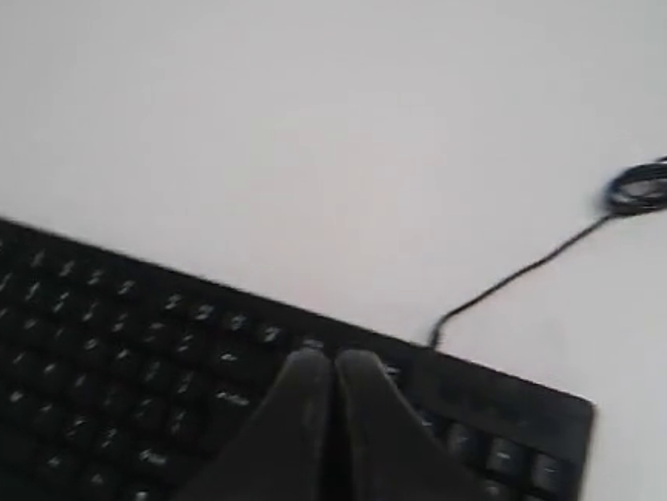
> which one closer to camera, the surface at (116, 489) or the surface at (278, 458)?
surface at (278, 458)
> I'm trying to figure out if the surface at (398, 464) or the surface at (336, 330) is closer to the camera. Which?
surface at (398, 464)
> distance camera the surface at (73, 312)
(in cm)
40.3
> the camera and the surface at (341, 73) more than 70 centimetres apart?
No
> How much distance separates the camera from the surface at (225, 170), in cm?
47.4
